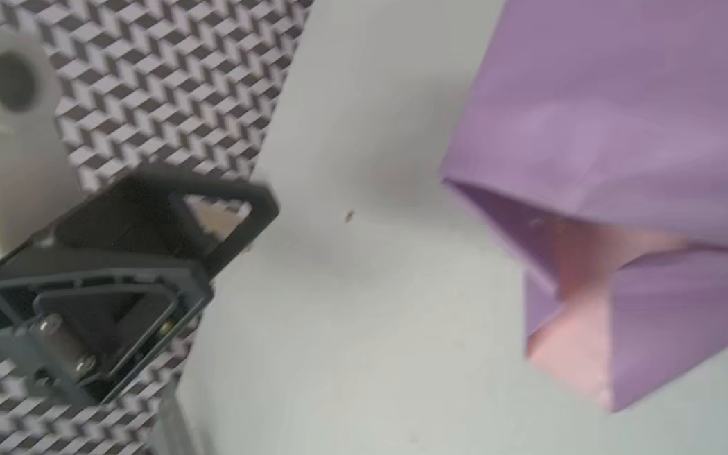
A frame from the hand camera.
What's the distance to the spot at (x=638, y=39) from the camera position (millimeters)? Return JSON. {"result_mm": 163}
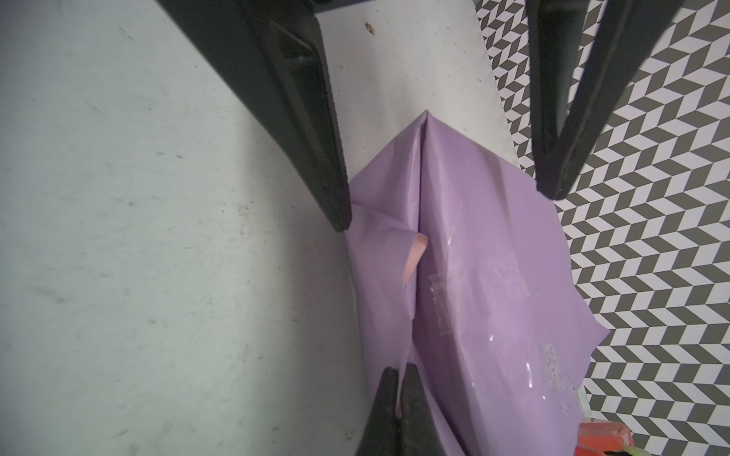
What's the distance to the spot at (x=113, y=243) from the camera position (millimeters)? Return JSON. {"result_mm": 87}
